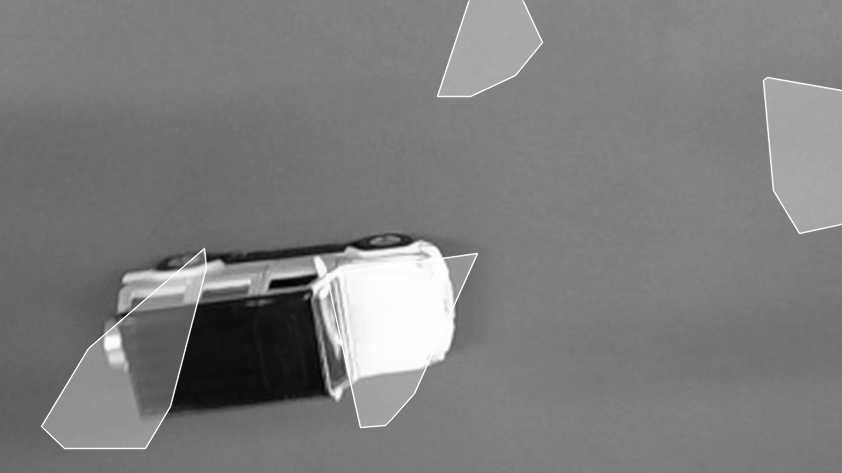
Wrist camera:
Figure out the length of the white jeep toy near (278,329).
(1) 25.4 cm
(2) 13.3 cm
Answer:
(2)
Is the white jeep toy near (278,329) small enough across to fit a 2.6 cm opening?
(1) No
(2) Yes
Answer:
(1)
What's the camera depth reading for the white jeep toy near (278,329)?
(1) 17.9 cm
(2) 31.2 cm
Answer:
(2)
